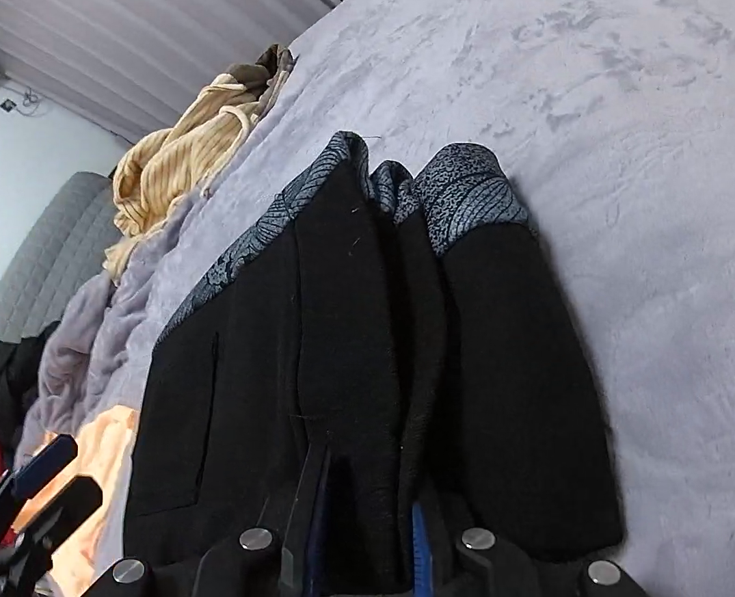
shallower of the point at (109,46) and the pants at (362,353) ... The pants at (362,353)
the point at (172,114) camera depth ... 194 cm
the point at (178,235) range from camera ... 83 cm
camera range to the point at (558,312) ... 12 cm
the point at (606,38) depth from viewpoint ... 18 cm
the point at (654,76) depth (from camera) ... 15 cm
